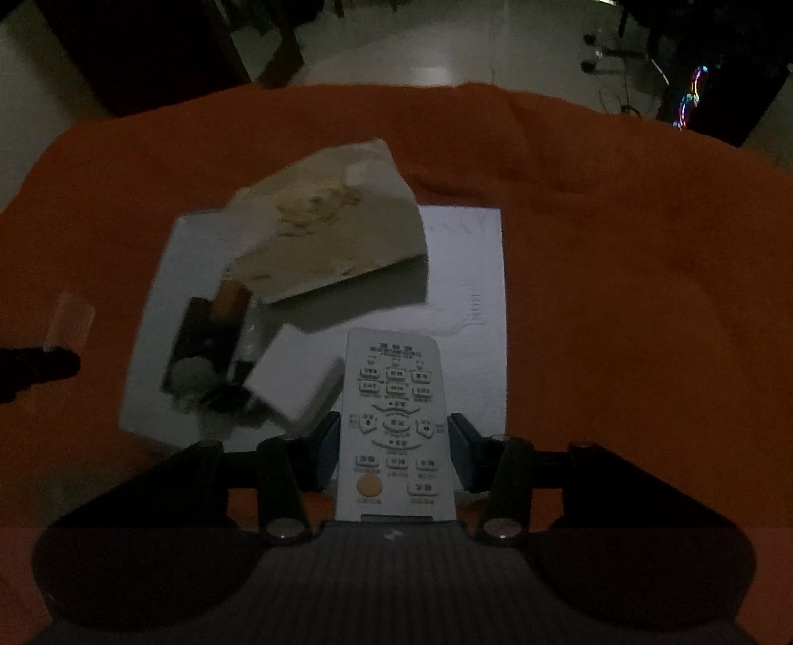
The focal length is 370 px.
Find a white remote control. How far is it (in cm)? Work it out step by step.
Pixel: (395, 426)
Edge pixels: (341, 424), (447, 430)
Size in the image = sqrt((447 - 341)^2 + (430 - 424)^2) = 106 px
Actual size ≈ 3.6 cm
Distance from the camera = focal length * actual size / size in the image = 370 * 3.6 / 106 = 12.6 cm
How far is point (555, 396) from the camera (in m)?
0.278
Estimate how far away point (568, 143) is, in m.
0.366
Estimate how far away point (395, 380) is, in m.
0.135
